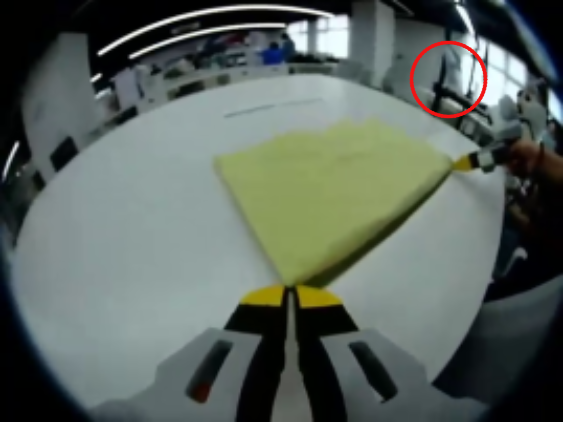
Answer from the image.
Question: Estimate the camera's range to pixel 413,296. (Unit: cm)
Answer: 11.8

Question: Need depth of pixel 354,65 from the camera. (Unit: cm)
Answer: 189.3

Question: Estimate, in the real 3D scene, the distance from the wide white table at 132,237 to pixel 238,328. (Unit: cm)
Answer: 19.2

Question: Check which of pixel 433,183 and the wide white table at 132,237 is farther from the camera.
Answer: pixel 433,183

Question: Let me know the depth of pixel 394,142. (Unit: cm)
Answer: 29.0

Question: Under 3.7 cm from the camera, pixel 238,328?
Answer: no

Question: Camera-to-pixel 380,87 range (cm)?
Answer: 279.8

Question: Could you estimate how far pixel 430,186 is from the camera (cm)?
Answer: 21.1

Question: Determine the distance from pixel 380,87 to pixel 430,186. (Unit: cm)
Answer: 381.3

